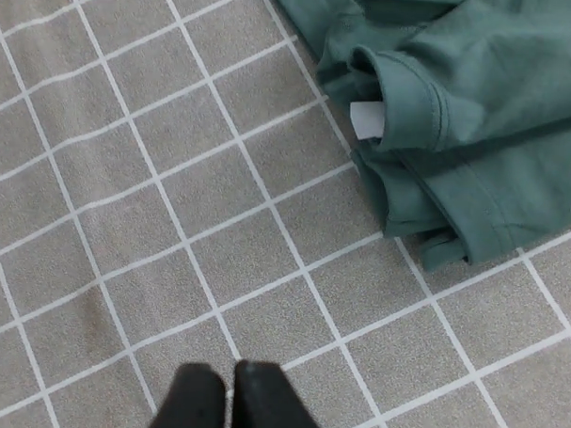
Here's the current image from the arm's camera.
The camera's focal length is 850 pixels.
Query: Need depth of the spot at [141, 323] from the camera.
Result: 41.2 cm
Query: Tell me the distance from the viewpoint to the spot at [102, 39].
Result: 46.6 cm
Query: Say the depth of the spot at [476, 161].
Result: 40.3 cm
Query: What's the range from the camera to the spot at [425, 246]?
Result: 40.2 cm
